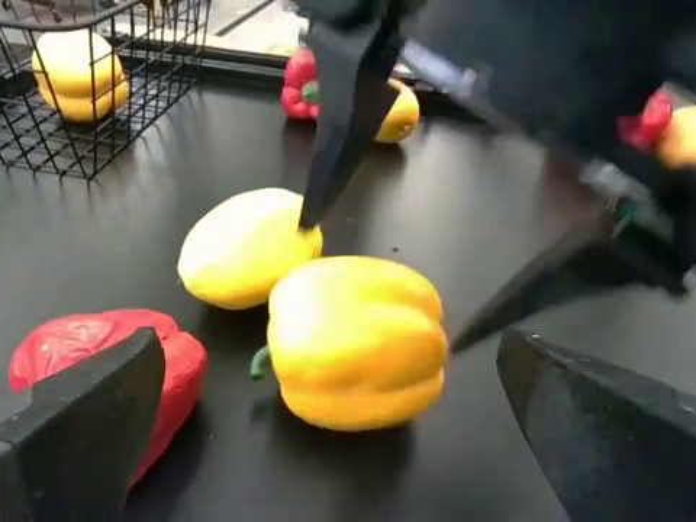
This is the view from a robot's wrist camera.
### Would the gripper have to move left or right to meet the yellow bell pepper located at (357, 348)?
right

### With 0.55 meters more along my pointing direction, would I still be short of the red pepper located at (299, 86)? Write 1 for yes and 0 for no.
0

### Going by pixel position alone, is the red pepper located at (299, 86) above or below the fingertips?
above

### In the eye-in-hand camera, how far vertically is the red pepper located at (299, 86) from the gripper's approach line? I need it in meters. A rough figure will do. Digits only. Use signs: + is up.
0.06

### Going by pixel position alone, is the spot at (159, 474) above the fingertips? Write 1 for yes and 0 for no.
0

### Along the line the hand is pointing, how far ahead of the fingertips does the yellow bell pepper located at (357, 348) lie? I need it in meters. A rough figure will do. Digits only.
0.06

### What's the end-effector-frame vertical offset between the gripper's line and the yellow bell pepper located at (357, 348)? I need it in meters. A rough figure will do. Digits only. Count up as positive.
-0.04

